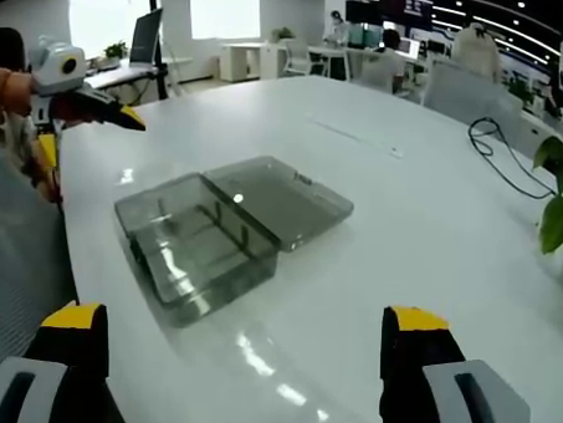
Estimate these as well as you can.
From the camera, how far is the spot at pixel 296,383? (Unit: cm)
17.3 centimetres.

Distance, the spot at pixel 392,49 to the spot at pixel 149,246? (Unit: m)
2.463 metres.

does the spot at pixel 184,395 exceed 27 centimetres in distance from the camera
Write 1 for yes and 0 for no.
0

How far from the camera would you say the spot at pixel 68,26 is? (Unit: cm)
248.7 centimetres.

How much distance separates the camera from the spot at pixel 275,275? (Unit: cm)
25.9 centimetres.

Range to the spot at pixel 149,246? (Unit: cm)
27.0 centimetres.

